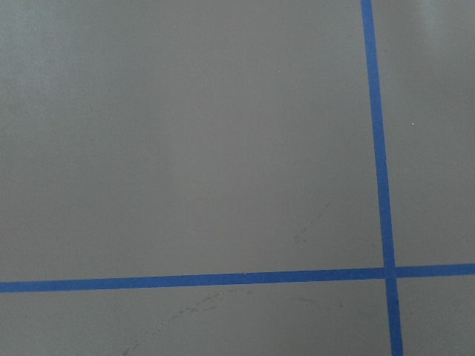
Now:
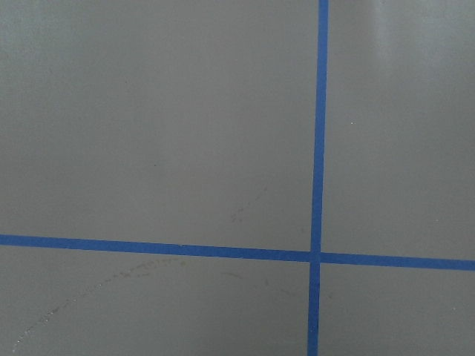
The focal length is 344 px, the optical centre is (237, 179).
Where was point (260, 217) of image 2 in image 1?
[326, 236]
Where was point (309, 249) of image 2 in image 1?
[382, 265]
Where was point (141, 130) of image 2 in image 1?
[189, 158]
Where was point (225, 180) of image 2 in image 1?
[284, 200]
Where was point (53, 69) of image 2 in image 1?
[94, 106]
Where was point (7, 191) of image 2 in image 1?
[63, 236]
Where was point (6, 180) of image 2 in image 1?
[61, 225]
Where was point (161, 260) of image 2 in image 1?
[226, 291]
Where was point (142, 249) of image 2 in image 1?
[206, 281]
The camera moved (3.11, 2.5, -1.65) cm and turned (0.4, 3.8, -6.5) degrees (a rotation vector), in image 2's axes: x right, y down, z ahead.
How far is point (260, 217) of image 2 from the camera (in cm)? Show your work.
In image 1: (326, 236)
Lens distortion: small
With the camera's turn undone = (326, 236) rotated by (-0.4, -3.8, 6.5) degrees = (295, 246)
Disparity in x = 295 - 260 = 35 px
Pixels from centre = 295 - 237 = 58 px
Depth = (focal length * move right - pixels from centre * move ahead) / disparity = (344 * 3.11 - 58 * (-1.65)) / 35 = (1069.84 - (-95.7)) / 35 = 1165.54 / 35 = 33.3 cm
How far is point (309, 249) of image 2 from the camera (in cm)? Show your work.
In image 1: (382, 265)
Lens distortion: small
With the camera's turn undone = (382, 265) rotated by (-0.4, -3.8, 6.5) degrees = (346, 280)
Disparity in x = 346 - 309 = 37 px
Pixels from centre = 346 - 237 = 109 px
Depth = (focal length * move right - pixels from centre * move ahead) / disparity = (344 * 3.11 - 109 * (-1.65)) / 37 = (1069.84 - (-179.85)) / 37 = 1249.69 / 37 = 33.8 cm
